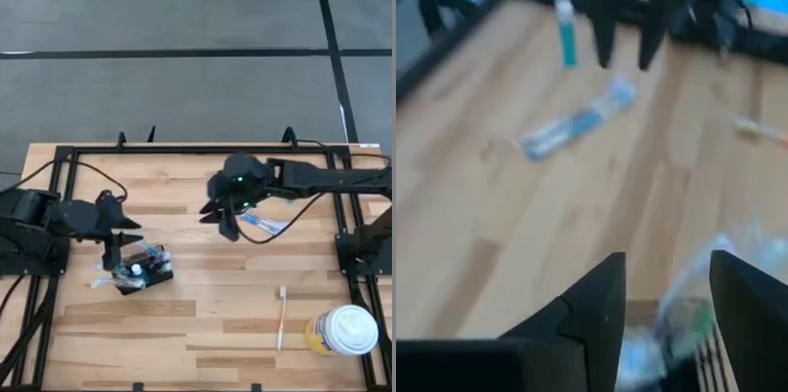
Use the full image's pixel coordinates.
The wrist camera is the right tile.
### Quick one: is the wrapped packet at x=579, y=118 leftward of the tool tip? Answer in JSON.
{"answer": true}

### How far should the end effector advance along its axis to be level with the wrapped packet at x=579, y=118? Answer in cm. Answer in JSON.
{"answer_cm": 40.4}

